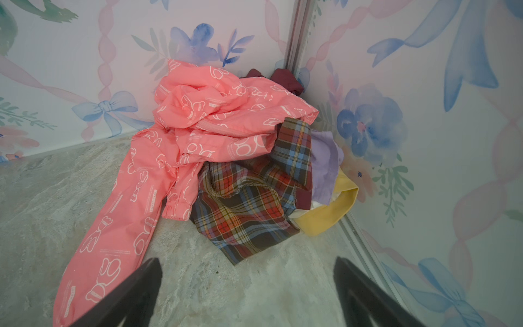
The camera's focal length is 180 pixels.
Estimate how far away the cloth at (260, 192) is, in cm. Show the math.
Real span ≈ 23.1 cm
Endpoints: (196, 228), (311, 165)
Apparent span = √((311 − 196)² + (228 − 165)²) = 131 px
Distance = focal length × real span / apparent span = 180 × 23.1 / 131 = 31.7 cm
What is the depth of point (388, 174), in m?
0.337
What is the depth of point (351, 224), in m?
0.433
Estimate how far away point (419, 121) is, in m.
0.270
